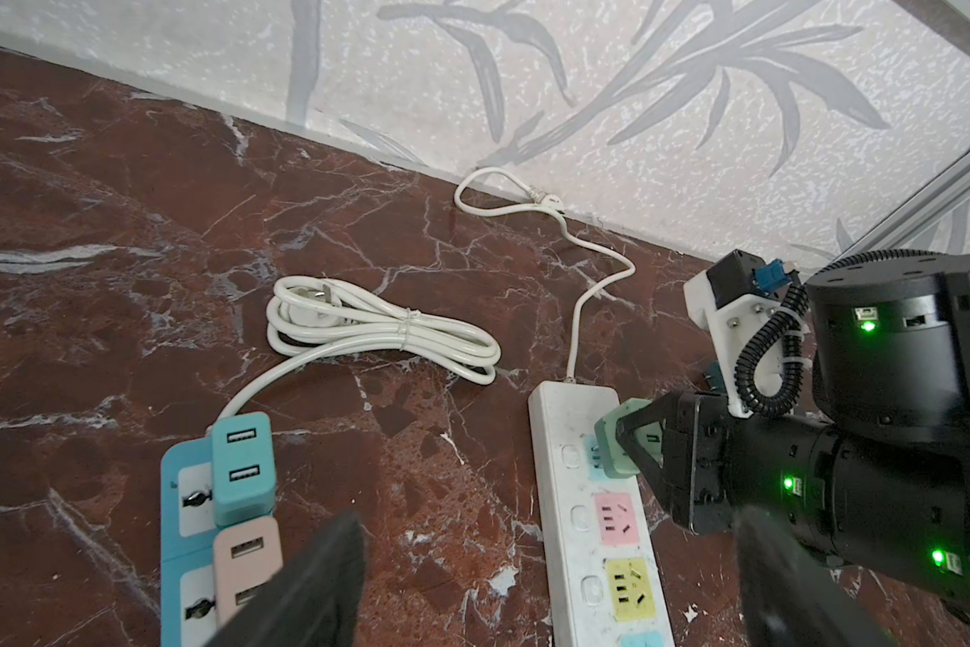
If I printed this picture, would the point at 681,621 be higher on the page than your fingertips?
No.

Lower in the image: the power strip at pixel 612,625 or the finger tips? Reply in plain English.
In the image, the power strip at pixel 612,625 appears lower than the finger tips.

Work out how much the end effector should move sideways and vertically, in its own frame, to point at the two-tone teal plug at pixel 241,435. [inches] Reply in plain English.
The in-plane displacement from the gripper axis to the two-tone teal plug at pixel 241,435 amounts to 6.1in left and 3.7in down.

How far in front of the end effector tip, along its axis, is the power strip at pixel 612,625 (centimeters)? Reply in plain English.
The power strip at pixel 612,625 lies ahead of the gripper tips, along the gripper axis, by 12.2cm.

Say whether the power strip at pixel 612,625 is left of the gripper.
No.

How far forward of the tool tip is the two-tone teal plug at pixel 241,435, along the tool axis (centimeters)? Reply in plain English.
The remaining forward travel before the fingers are even with the two-tone teal plug at pixel 241,435 is 12.3cm.

